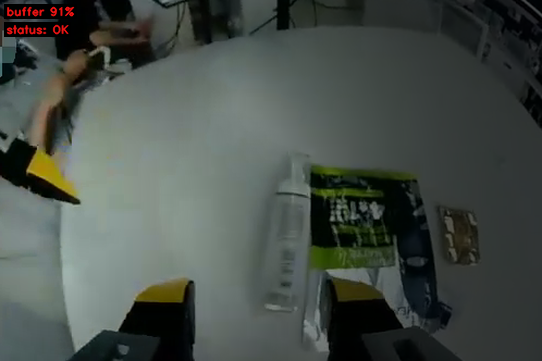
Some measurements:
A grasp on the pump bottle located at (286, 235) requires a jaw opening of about 28mm.
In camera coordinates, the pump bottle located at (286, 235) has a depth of 153mm.
